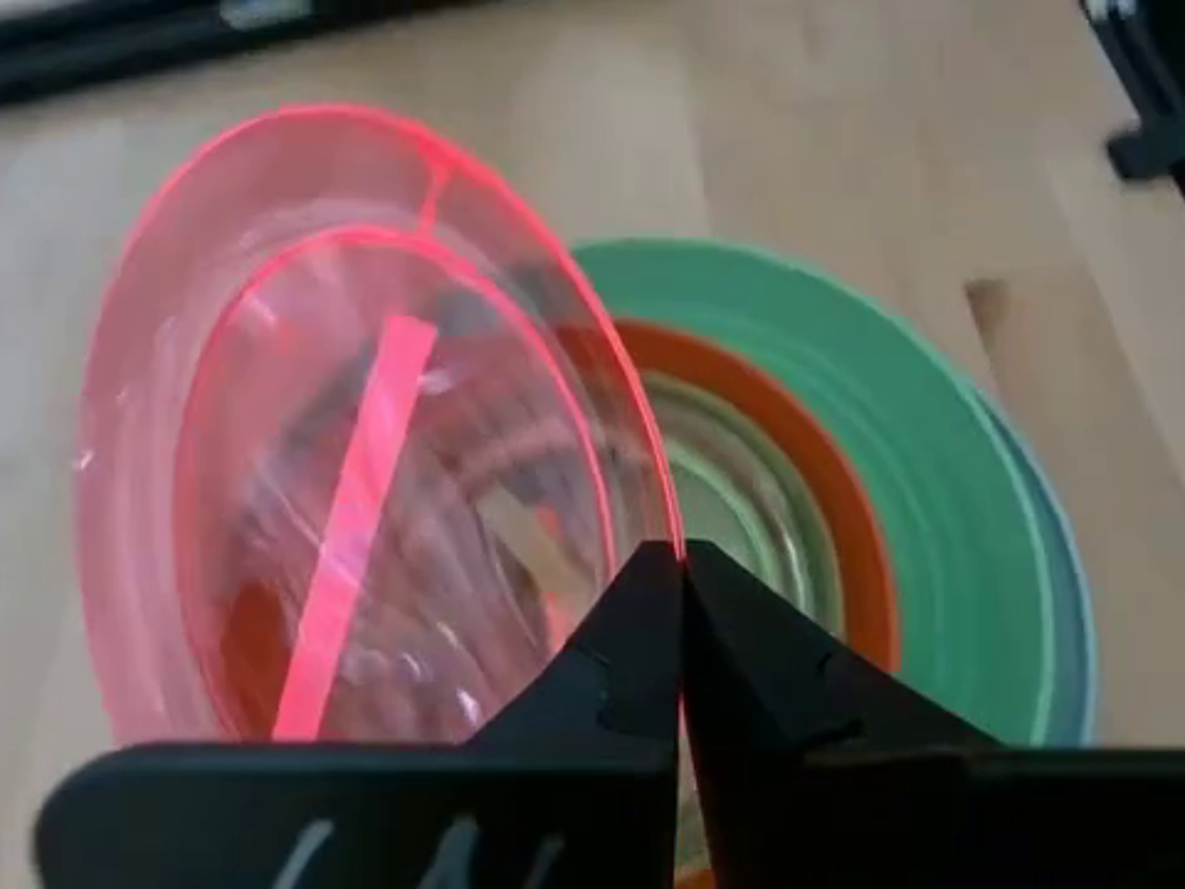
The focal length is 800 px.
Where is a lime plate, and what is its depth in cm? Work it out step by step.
Position in the image: (909, 423)
Edge pixels: (706, 242), (1056, 683)
Apparent size = √((1056 − 706)² + (683 − 242)²) = 563 px
Actual size ≈ 17.0 cm
Distance = focal length × actual size ÷ apparent size = 800 × 17.0 ÷ 563 = 24.2 cm
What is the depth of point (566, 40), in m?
0.417
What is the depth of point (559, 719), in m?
0.061
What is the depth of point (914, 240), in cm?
31.7
